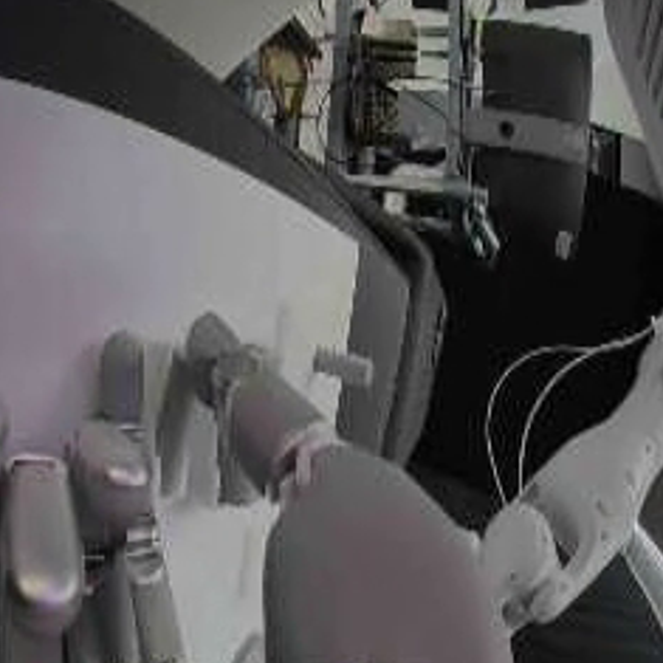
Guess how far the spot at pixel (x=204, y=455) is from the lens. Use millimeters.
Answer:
176 mm.
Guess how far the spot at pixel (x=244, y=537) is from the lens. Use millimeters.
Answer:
233 mm.
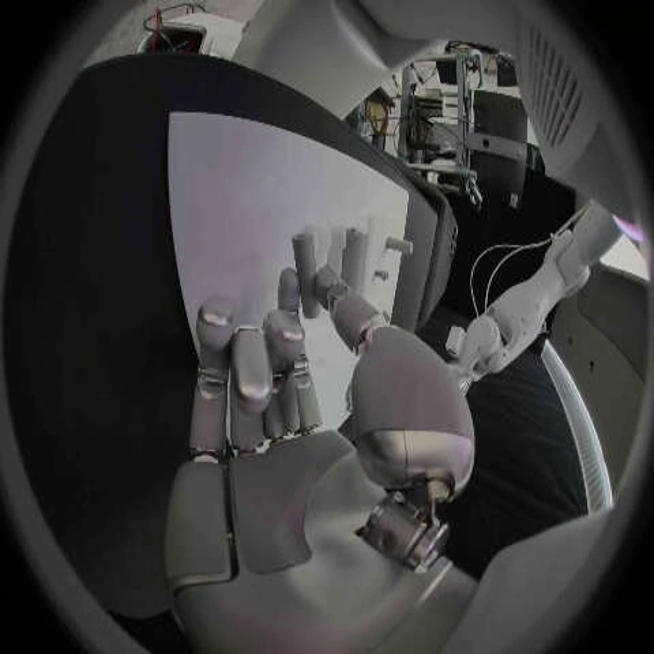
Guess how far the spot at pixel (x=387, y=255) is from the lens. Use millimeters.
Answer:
301 mm.
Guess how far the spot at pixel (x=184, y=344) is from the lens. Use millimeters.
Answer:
110 mm.
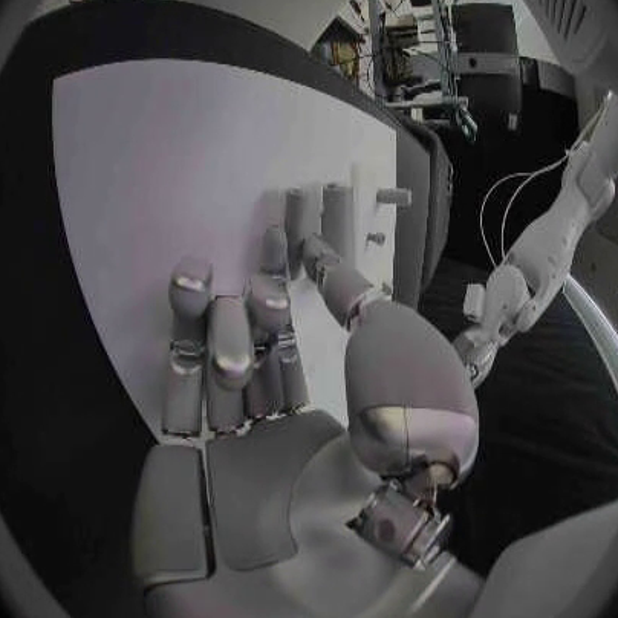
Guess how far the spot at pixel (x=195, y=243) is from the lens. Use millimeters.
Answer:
96 mm.
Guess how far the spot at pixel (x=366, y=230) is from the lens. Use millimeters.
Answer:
236 mm.
